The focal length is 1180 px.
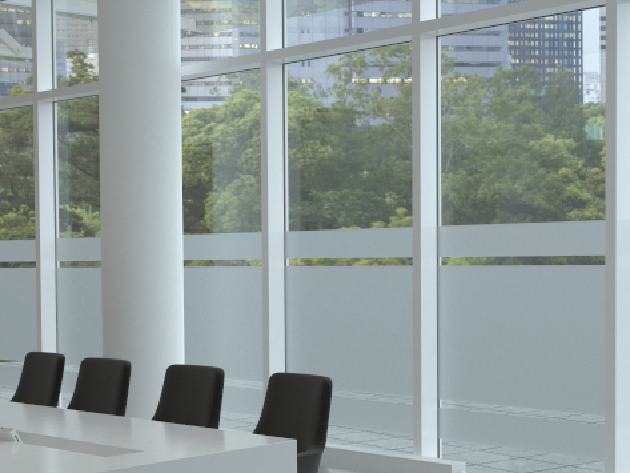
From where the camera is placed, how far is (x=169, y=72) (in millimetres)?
9602

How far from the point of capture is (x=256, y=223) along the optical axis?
381 inches

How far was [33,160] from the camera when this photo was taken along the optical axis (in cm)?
1189

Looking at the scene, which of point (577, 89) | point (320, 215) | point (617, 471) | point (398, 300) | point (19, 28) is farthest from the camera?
point (19, 28)

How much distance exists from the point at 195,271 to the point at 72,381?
6.90 feet

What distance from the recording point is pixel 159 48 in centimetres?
954

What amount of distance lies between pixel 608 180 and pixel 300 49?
295 centimetres

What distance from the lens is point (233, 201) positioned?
9864 mm

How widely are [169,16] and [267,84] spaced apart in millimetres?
1001

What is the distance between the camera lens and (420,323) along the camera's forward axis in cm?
816

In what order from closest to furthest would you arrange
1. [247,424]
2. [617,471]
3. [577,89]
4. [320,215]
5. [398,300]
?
[617,471], [577,89], [398,300], [320,215], [247,424]

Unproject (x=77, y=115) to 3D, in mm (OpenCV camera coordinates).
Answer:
(-2234, -1136, 11400)

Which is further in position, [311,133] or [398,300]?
[311,133]

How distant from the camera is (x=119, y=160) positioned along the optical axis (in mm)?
9475

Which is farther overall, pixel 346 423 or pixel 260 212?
pixel 260 212

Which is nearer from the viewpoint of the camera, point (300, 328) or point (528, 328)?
point (528, 328)

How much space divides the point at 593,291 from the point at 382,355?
1.90 metres

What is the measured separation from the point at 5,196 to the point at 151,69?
134 inches

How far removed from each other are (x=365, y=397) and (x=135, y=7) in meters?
3.56

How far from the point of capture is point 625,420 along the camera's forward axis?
7.05 meters

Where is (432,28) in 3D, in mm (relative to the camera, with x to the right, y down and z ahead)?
(803, -1412, 8128)

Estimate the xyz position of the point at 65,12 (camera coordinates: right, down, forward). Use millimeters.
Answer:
(-2360, -2118, 11541)

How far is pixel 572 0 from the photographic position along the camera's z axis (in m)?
7.28
